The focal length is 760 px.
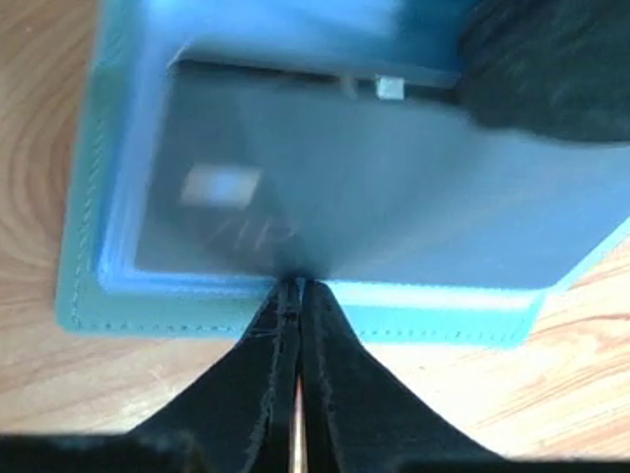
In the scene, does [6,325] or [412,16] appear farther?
[6,325]

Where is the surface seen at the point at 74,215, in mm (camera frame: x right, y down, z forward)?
(-42, -4, 132)

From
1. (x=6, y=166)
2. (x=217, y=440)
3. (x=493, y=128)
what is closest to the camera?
(x=217, y=440)

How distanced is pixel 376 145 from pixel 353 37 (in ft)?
0.066

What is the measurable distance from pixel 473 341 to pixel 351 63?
0.077m

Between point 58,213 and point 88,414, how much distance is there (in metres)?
0.049

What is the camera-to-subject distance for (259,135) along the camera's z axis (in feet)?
0.402

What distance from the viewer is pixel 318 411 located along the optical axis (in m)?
0.085

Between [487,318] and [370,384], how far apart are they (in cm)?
7.7

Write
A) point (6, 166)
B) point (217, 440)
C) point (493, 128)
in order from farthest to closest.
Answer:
1. point (6, 166)
2. point (493, 128)
3. point (217, 440)

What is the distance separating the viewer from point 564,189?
14.2 centimetres

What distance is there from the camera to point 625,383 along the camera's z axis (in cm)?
20.4

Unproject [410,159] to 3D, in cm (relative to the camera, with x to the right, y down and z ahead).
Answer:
(1.7, -1.3, 13.0)

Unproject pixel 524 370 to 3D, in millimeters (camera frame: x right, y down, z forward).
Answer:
(52, 33, 189)

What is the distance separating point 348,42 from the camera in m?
0.115

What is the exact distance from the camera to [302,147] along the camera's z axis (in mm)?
126

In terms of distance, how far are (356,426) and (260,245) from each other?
0.063 metres

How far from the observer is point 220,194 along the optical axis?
12.9 centimetres

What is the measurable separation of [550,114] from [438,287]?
6.1 centimetres

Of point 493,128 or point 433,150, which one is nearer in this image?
point 493,128

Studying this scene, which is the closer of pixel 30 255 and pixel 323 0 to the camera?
pixel 323 0

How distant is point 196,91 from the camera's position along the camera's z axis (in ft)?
0.380

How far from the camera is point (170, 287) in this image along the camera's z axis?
0.142 meters
